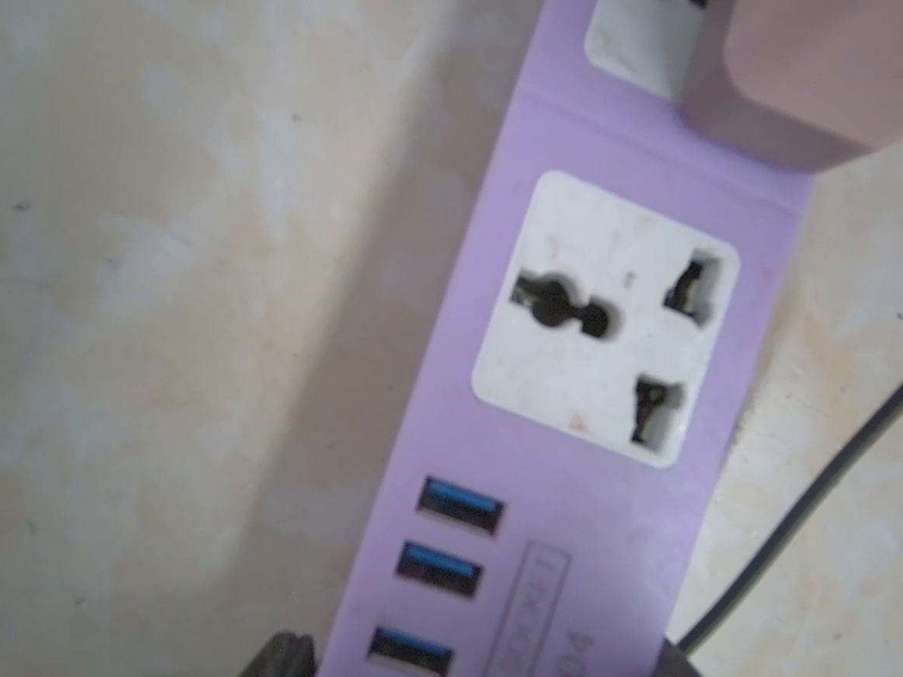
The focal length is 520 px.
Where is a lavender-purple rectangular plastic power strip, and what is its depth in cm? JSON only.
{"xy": [599, 530], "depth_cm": 7.4}
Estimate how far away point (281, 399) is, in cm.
9.5
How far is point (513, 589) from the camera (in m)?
0.074
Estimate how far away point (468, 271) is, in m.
0.073
